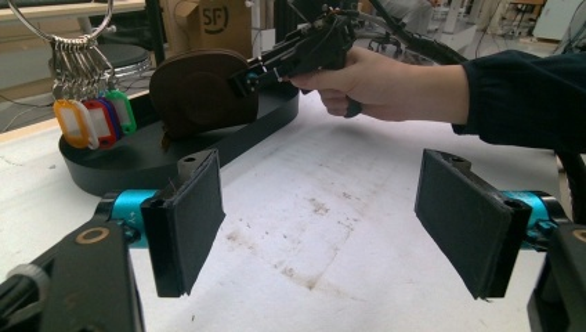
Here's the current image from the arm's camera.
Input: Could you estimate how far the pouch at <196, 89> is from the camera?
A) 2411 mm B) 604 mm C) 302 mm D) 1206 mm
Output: C)
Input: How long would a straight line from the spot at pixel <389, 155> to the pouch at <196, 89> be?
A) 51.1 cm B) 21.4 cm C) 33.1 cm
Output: B)
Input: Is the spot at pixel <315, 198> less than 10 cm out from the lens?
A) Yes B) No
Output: B)
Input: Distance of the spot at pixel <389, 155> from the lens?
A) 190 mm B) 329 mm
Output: B)
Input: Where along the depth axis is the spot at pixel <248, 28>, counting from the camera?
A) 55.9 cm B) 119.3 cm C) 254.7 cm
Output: C)
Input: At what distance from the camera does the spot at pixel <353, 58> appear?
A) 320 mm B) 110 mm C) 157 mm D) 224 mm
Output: A)
